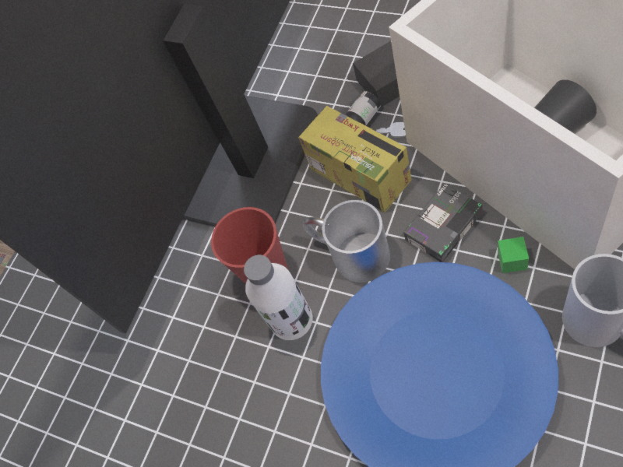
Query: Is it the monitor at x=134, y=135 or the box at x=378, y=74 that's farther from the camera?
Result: Of the monitor at x=134, y=135 and the box at x=378, y=74, the camera is farther from the box.
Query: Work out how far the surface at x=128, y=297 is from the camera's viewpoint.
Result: In camera coordinates, the surface at x=128, y=297 has a depth of 79.4 centimeters.
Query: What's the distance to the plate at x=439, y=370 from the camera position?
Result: Measured from the camera, the plate at x=439, y=370 is 79.1 centimeters away.
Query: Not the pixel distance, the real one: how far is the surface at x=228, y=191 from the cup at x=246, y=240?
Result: The distance of the surface at x=228, y=191 from the cup at x=246, y=240 is about 11.8 centimeters.
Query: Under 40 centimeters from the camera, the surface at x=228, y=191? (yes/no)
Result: no
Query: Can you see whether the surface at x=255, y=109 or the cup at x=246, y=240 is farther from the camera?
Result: Of the two, the surface at x=255, y=109 and the cup at x=246, y=240, the farther is the surface at x=255, y=109.
